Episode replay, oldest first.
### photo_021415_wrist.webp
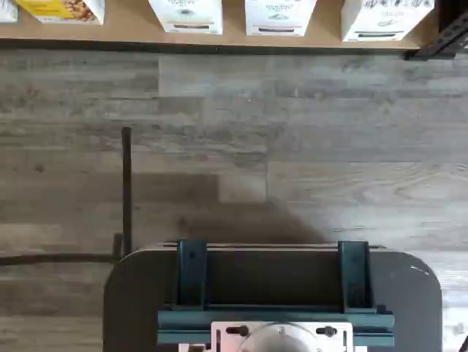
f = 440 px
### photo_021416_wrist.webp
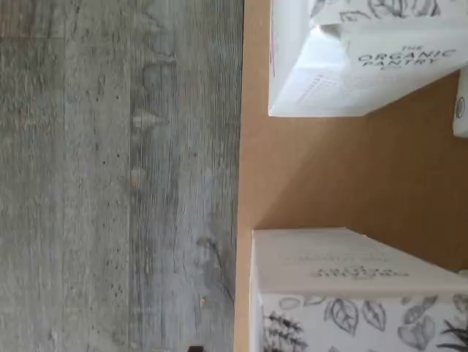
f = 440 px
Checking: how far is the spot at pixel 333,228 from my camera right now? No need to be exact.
By my estimate, the spot at pixel 333,228 is 294 mm from the camera.

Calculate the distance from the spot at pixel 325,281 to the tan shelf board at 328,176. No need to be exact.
From the spot at pixel 325,281 to the tan shelf board at 328,176 it is 177 mm.

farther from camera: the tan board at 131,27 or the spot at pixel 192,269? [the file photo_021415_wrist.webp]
Seen from the camera, of the tan board at 131,27 and the spot at pixel 192,269 the further one is the tan board at 131,27.

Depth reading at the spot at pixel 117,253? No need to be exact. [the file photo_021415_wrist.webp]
The distance between the camera and the spot at pixel 117,253 comes out to 1004 mm.

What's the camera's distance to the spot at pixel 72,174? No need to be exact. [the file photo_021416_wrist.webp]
The scene depth at the spot at pixel 72,174 is 373 mm.

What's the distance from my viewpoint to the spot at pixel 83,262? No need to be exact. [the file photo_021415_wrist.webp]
By my estimate, the spot at pixel 83,262 is 1006 mm from the camera.

